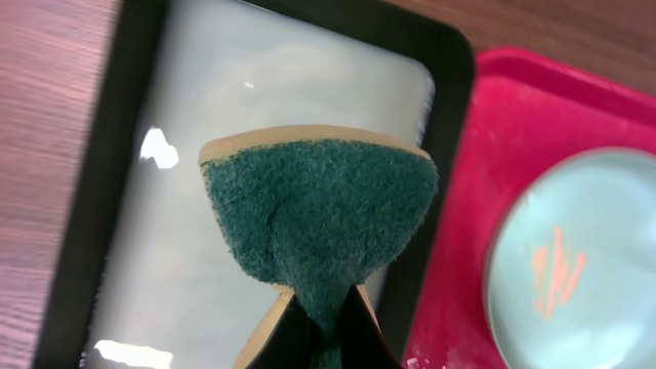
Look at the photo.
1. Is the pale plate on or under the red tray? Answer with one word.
On
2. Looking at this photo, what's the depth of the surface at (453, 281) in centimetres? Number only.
23.6
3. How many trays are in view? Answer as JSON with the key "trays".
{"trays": 2}
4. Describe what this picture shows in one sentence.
A gripper holds a dark green and tan sponge or cloth over a black-rimmed tray, beside a red tray holding a pale blue plate with orange smears.
